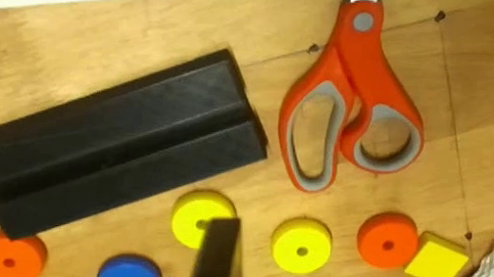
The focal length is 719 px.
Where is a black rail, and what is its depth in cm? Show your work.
Pixel: (112, 147)
Edges: (87, 96), (124, 205)
Size in the image = √((124 − 87)² + (205 − 96)²) = 115 px
True size ≈ 6.4 cm
Distance from the camera = focal length × true size / size in the image = 719 × 6.4 / 115 = 40.0 cm
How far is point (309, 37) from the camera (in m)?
0.373
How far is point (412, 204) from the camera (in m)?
0.439
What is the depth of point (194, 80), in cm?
36.7
